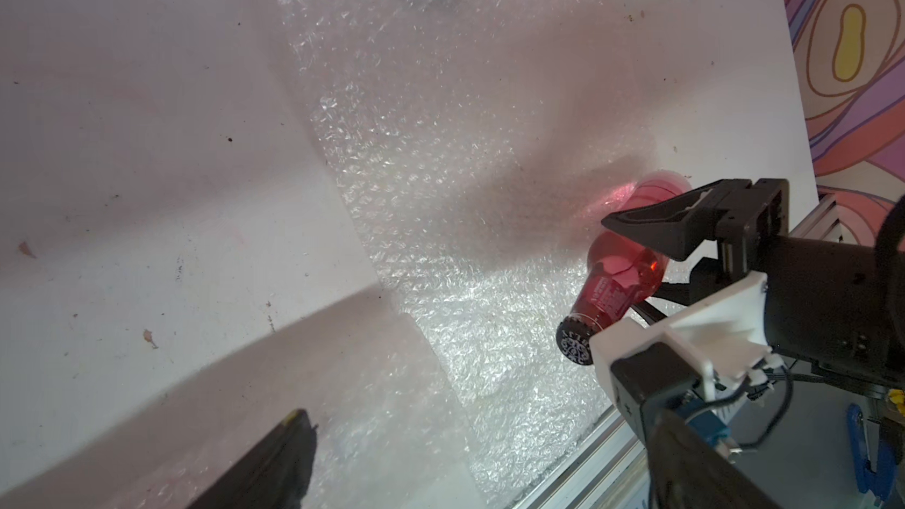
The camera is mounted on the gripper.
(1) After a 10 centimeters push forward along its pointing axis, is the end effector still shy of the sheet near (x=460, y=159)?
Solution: yes
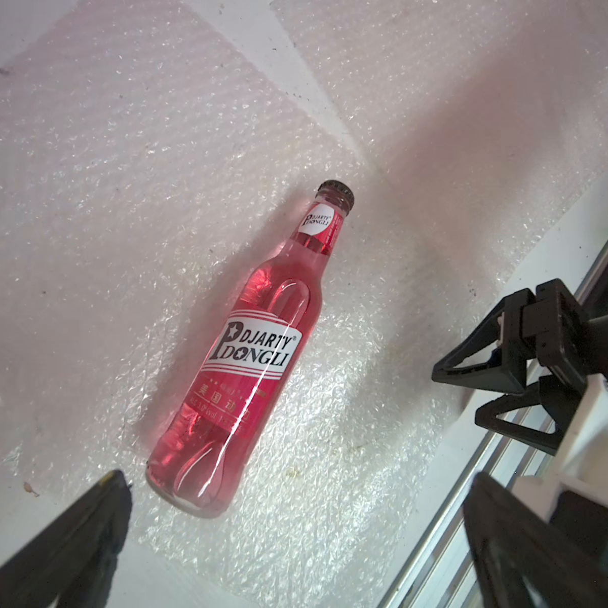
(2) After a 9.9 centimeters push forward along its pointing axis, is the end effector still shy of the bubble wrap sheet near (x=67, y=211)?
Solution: yes
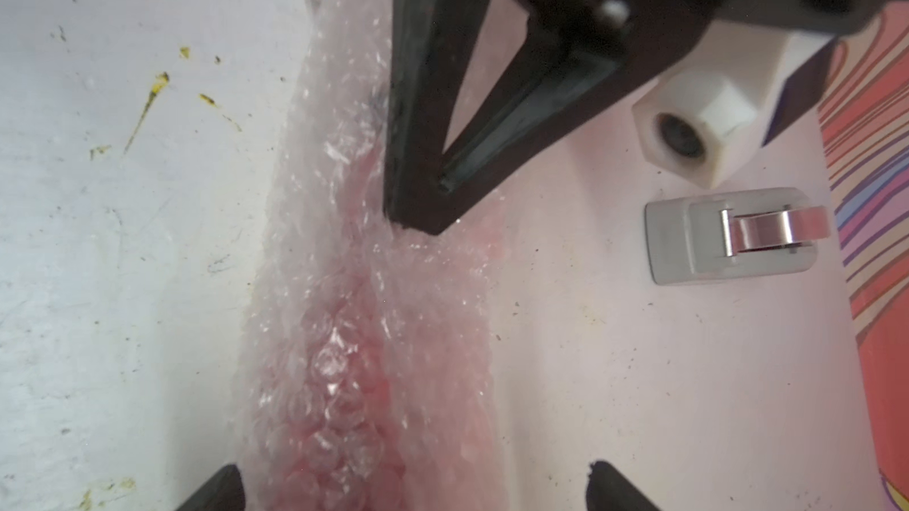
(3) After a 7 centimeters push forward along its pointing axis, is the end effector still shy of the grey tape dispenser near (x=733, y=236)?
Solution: yes
